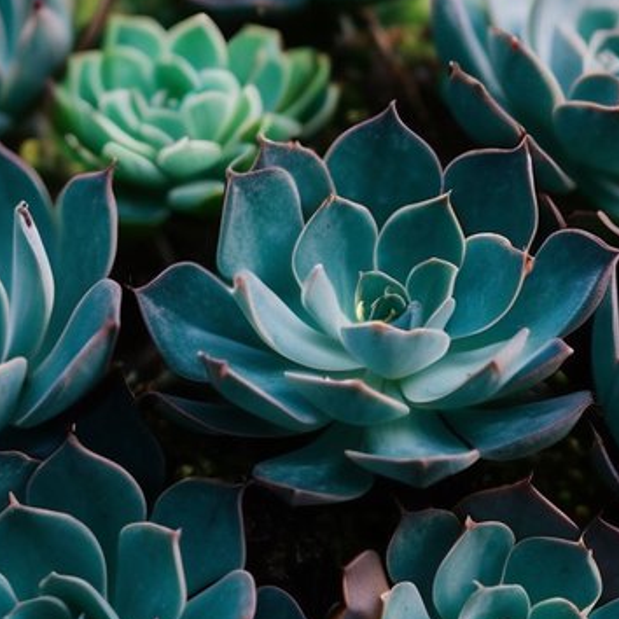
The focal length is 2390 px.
In reality, the succulent rosette located at (378, 310) is 14.5 centimeters wide.
